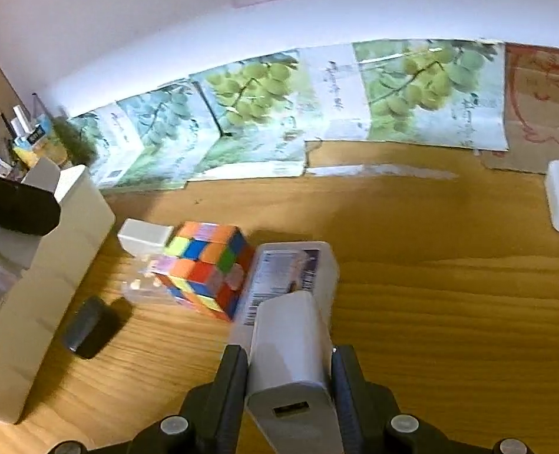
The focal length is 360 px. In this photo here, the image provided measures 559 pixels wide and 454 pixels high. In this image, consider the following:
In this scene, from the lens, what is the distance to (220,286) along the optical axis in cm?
25.2

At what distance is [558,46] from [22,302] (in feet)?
1.904

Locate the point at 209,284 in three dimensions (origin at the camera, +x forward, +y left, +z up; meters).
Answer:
(0.242, 0.047, -0.039)

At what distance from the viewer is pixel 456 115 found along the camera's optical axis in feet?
1.158

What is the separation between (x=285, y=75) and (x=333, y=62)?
60mm

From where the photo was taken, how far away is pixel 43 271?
0.320m

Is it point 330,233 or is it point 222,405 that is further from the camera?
point 330,233

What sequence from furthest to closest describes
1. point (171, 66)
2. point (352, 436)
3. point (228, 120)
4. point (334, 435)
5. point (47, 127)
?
point (47, 127)
point (228, 120)
point (171, 66)
point (334, 435)
point (352, 436)

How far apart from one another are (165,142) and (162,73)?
0.123 m

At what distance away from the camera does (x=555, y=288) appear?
20.3cm

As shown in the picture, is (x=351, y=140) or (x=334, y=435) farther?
(x=351, y=140)

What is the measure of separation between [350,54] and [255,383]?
0.342 m

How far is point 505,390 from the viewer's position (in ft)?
0.569

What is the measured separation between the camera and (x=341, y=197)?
13.09 inches

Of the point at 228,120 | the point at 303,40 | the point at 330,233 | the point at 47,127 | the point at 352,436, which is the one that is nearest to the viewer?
the point at 352,436

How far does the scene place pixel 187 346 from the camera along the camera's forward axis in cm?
27.0

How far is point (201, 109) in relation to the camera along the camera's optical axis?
467mm

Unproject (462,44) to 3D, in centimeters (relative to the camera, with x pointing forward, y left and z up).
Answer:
(28.5, -17.0, 17.9)

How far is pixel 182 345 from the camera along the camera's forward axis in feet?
0.891

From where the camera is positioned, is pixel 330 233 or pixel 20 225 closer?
pixel 20 225

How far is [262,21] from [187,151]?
21.3 centimetres

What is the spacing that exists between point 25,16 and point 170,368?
57.7 centimetres

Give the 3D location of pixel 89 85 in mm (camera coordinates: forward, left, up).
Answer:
(489, 298, 229)
